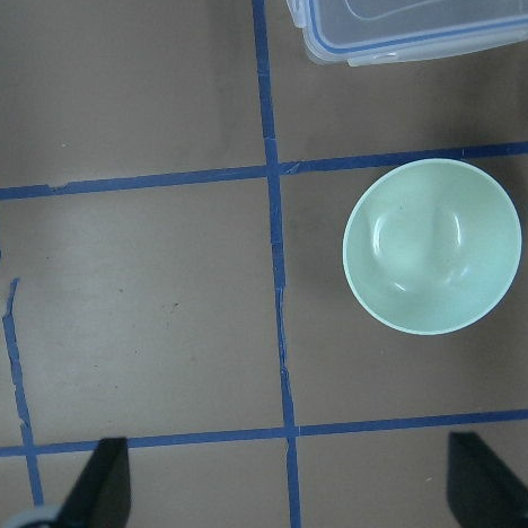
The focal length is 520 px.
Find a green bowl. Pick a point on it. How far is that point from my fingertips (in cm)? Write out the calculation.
Where the fingertips would meet: at (284, 446), depth ≈ 16.0 cm
Green bowl: at (432, 235), depth ≈ 44.6 cm
Forward = object depth − fingertip depth = 44.6 − 16.0 = 28.6 cm
Right of the fingertips ≈ 14.7 cm
Down from the fingertips ≈ -7.6 cm
Straight-line distance = √(forward² + right² + down²) = √(28.6² + 14.7² + (-7.6)²) = 33.0 cm
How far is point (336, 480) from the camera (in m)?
0.495
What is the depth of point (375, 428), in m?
0.485
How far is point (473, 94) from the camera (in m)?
0.429
